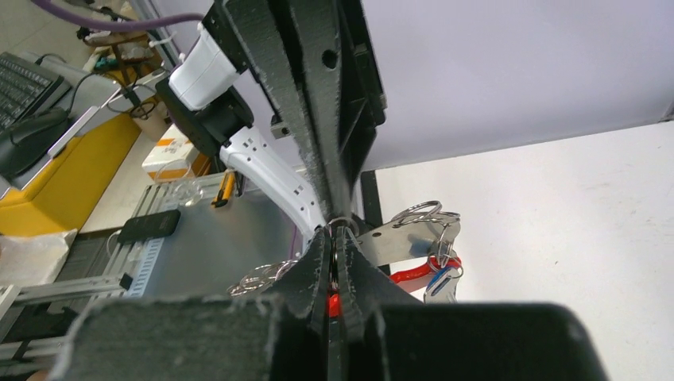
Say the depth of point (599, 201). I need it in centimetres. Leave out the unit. 62.3
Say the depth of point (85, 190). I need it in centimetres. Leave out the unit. 214.8
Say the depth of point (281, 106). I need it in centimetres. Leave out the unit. 17.6
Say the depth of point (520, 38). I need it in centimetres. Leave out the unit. 64.1
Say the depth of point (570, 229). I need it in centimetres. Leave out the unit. 59.6
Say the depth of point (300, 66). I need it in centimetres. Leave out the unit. 17.4
